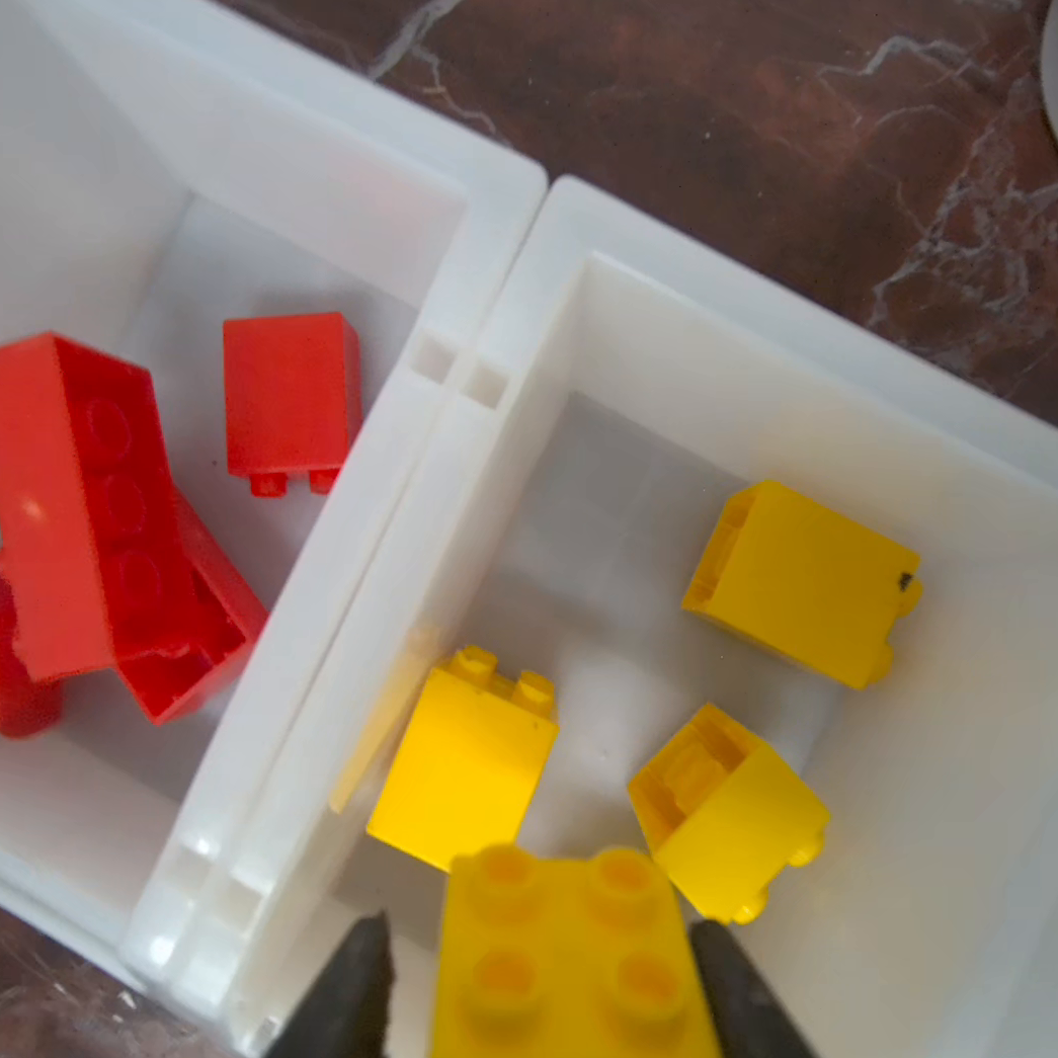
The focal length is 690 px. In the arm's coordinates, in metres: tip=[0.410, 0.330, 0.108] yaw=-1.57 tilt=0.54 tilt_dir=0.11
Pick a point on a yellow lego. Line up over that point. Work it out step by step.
Yellow lego: pixel (577, 1054)
Where the gripper would land: (522, 949)
Offset right in the image ≈ 0.007 m
Offset up in the image ≈ 0.003 m
Image right, in the arm's axes = (cos(yaw), sin(yaw)) = (cos(-1.57), sin(-1.57)) = (0.001, -1.000)
Image up, in the arm's axes = (-sin(yaw), cos(yaw)) = (1.000, 0.001)
Move = offset right × image right + offset up × image up = 0.007 × (0.001, -1.000) + 0.003 × (1.000, 0.001) = (0.003, -0.007) m
Target = tip + move = (0.410, 0.330) + (0.003, -0.007) = (0.413, 0.323) m
Distance to move = √(0.003² + (-0.007)²) = 0.008 m
Already lined up (within 0.02 m)? 0.008 < 0.02, so yes
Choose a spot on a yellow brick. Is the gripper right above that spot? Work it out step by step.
Yellow brick: pixel (483, 729)
Where the gripper would land: (522, 949)
Offset right in the image ≈ -0.013 m
Offset up in the image ≈ 0.019 m
Image right, in the arm's axes = (cos(yaw), sin(yaw)) = (cos(-1.57), sin(-1.57)) = (0.001, -1.000)
Image up, in the arm's axes = (-sin(yaw), cos(yaw)) = (1.000, 0.001)
Move = offset right × image right + offset up × image up = -0.013 × (0.001, -1.000) + 0.019 × (1.000, 0.001) = (0.019, 0.013) m
Target = tip + move = (0.410, 0.330) + (0.019, 0.013) = (0.429, 0.343) m
Distance to move = √(0.019² + 0.013²) = 0.023 m
Lined up (within 0.02 m)? 0.023 ≥ 0.02, so no
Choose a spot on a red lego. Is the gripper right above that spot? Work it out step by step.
Red lego: pixel (294, 409)
Where the gripper would land: (522, 949)
Offset right in the image ≈ -0.064 m
Offset up in the image ≈ 0.092 m
Image right, in the arm's axes = (cos(yaw), sin(yaw)) = (cos(-1.57), sin(-1.57)) = (0.001, -1.000)
Image up, in the arm's axes = (-sin(yaw), cos(yaw)) = (1.000, 0.001)
Move = offset right × image right + offset up × image up = -0.064 × (0.001, -1.000) + 0.092 × (1.000, 0.001) = (0.092, 0.064) m
Target = tip + move = (0.410, 0.330) + (0.092, 0.064) = (0.502, 0.394) m
Distance to move = √(0.092² + 0.064²) = 0.112 m
Lined up (within 0.02 m)? 0.112 ≥ 0.02, so no
